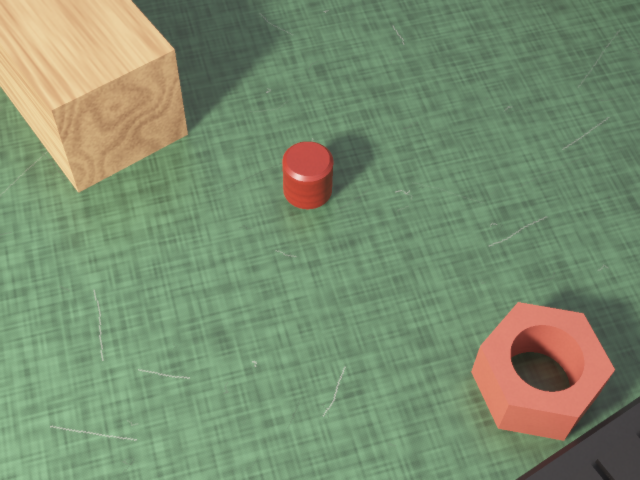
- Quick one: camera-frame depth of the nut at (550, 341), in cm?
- roughly 33.2 cm
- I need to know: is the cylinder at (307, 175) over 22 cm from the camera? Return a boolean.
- true
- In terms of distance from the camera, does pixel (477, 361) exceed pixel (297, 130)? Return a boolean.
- false
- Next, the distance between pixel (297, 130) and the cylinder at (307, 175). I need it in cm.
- roughly 4.4 cm
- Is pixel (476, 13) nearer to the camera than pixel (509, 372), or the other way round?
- pixel (509, 372)
